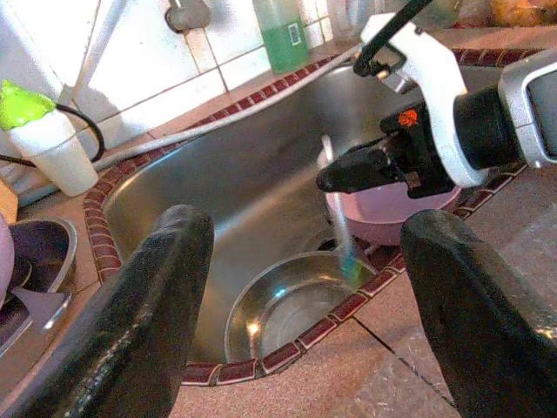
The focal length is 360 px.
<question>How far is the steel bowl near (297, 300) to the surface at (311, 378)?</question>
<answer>About 8.0 inches, straight-line.</answer>
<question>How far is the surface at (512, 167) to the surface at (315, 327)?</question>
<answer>About 6.1 inches, straight-line.</answer>
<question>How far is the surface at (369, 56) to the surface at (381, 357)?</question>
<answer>About 6.0 inches, straight-line.</answer>
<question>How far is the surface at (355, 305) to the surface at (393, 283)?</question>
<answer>About 0.9 inches, straight-line.</answer>
